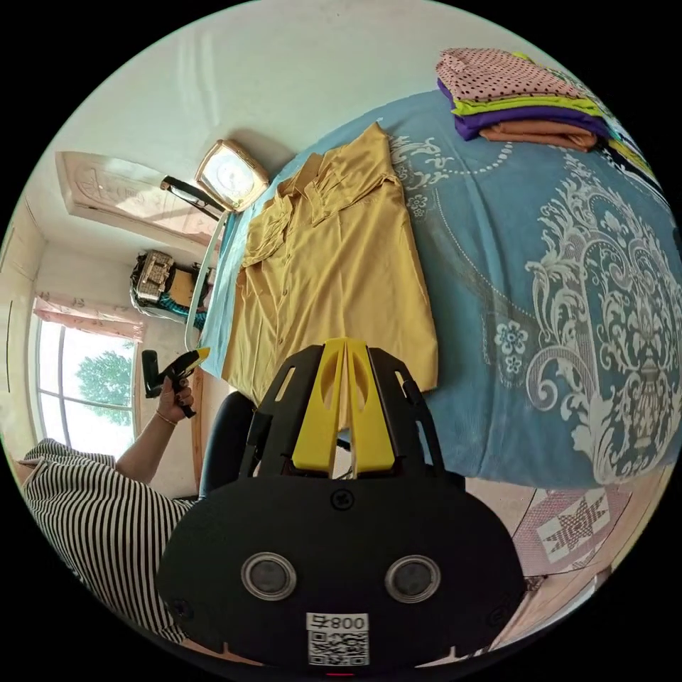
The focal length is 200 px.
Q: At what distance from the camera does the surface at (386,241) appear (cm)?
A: 27.9 cm
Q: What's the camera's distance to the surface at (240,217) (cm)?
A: 85.0 cm
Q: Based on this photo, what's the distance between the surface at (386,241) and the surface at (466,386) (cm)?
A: 23.4 cm
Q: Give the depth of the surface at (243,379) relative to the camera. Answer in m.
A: 0.489 m
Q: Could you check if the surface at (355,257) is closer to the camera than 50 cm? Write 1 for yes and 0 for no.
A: 1
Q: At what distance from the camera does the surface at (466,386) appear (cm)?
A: 18.6 cm
